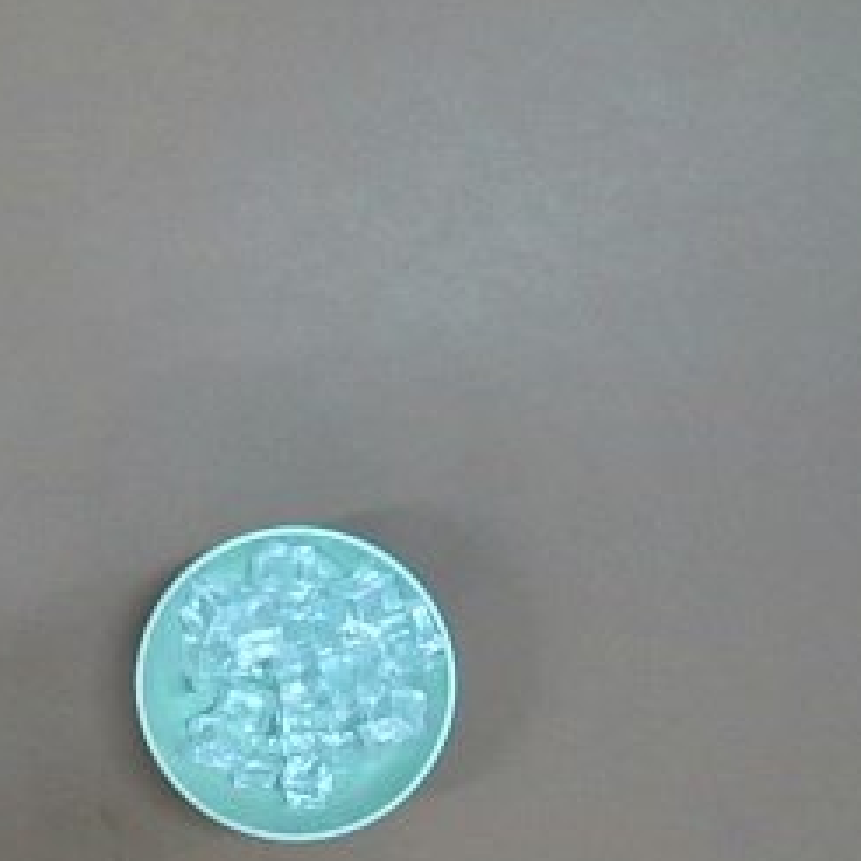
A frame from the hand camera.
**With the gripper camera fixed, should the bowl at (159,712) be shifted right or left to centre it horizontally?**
right

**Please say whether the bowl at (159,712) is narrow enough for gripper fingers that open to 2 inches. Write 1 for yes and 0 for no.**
0

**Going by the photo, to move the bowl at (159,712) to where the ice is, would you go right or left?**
right

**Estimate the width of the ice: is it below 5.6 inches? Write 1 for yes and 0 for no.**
1

